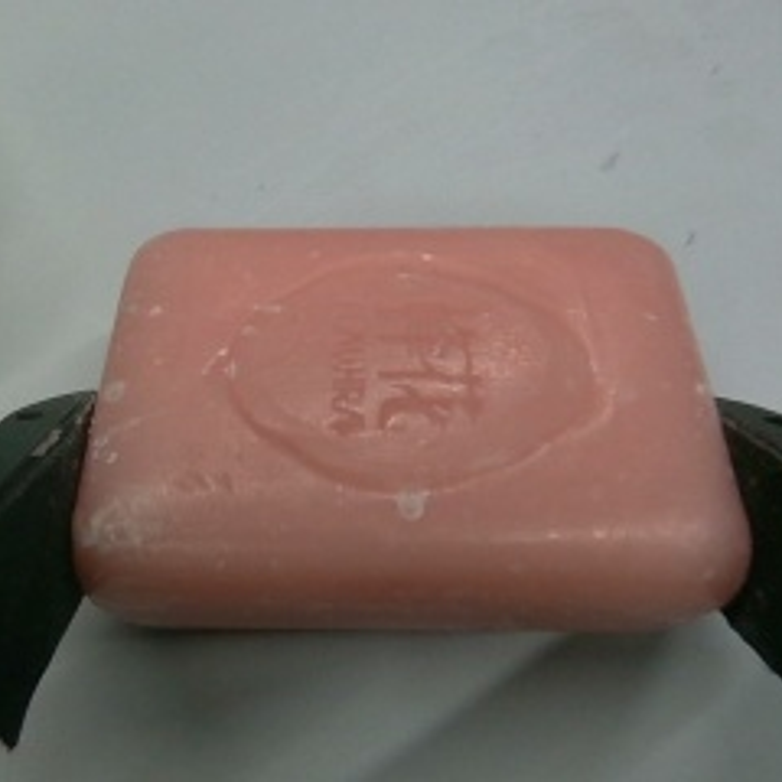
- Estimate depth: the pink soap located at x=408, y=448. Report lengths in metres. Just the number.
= 0.076
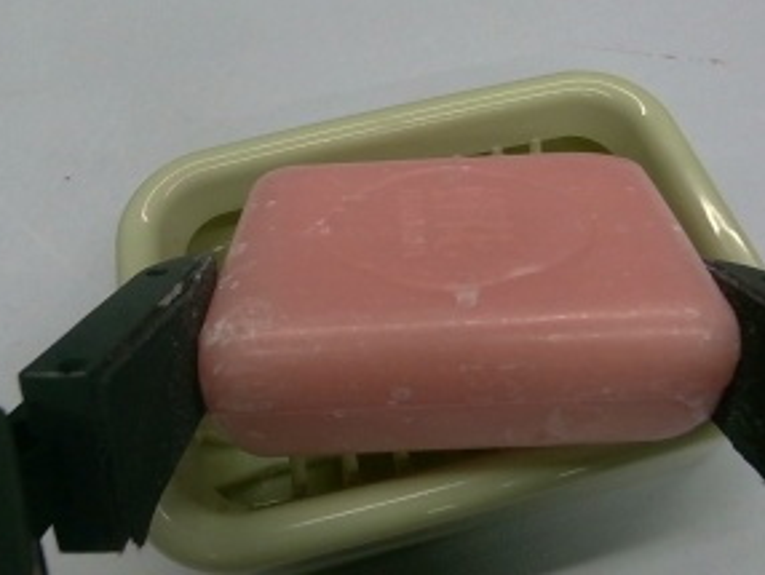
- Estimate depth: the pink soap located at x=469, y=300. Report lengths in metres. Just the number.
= 0.076
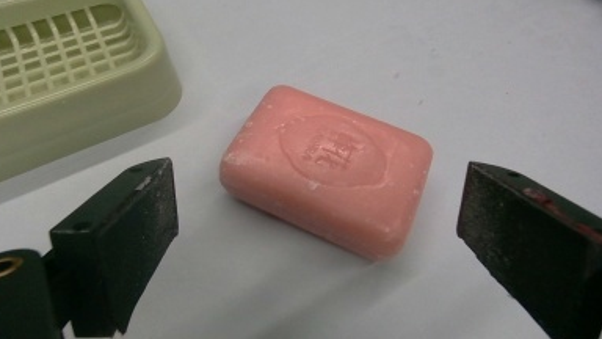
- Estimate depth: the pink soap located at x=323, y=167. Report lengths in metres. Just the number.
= 0.132
